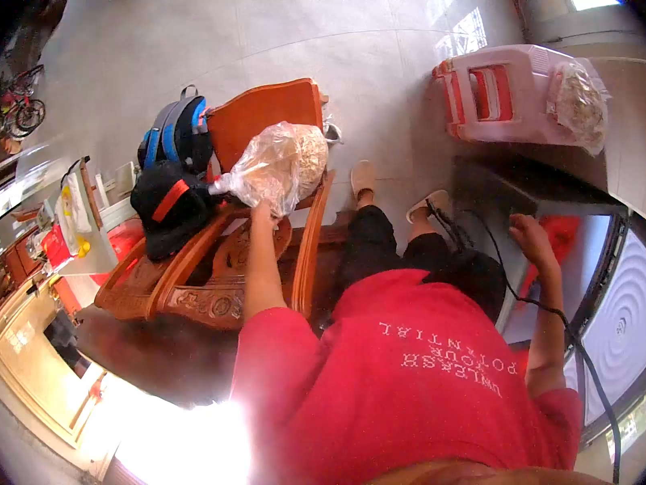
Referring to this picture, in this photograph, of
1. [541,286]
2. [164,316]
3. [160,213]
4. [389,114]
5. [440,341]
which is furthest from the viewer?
[389,114]

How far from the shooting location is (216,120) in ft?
2.52

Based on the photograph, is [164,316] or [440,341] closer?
[440,341]

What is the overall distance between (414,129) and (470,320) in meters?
1.05

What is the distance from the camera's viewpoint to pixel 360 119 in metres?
1.16

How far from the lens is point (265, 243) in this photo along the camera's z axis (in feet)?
1.63

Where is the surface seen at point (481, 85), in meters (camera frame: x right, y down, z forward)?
(0.506, -0.519, 0.564)

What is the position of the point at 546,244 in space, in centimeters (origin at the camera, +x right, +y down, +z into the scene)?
(43.3, -0.2, 33.8)

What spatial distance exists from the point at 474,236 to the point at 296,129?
1.862ft

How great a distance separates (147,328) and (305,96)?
84.6 cm

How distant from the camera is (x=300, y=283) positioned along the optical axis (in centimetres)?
49.6

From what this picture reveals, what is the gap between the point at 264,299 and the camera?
14.83 inches

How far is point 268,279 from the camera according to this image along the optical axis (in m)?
0.42

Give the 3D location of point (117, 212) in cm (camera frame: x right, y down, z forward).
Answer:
(-106.3, -16.7, 95.7)

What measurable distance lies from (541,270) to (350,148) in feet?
3.53

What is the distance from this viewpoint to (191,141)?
80.2 cm

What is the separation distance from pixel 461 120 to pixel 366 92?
49.3cm

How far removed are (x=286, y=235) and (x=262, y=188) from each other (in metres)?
0.16

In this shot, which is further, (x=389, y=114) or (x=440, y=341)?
(x=389, y=114)

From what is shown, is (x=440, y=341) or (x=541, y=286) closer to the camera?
(x=440, y=341)

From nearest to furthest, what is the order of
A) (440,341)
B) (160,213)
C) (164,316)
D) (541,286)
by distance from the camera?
(440,341) < (541,286) < (164,316) < (160,213)

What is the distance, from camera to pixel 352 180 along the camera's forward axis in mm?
1258

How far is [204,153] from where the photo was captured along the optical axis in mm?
837
